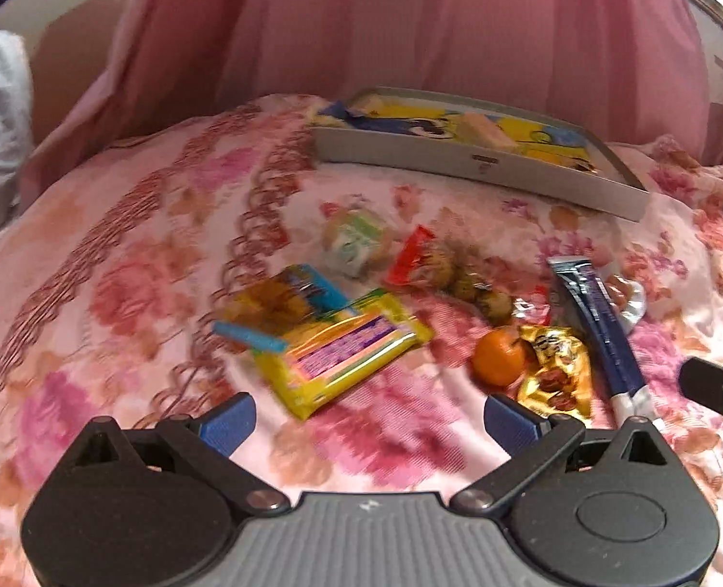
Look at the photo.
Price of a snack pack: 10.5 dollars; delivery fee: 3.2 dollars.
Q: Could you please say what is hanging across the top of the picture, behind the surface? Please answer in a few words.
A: A pink curtain or drape
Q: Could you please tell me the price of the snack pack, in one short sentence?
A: The snack pack costs 10.5 dollars.
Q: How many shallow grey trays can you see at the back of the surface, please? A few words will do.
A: One grey tray
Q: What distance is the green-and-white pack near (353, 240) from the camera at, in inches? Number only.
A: 10.3
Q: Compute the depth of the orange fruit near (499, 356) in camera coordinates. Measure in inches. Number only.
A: 8.4
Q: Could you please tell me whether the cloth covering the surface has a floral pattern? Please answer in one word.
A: Yes
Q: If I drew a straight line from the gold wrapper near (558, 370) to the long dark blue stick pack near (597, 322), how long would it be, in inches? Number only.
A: 2.5
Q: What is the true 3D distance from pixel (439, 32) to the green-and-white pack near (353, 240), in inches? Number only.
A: 19.9
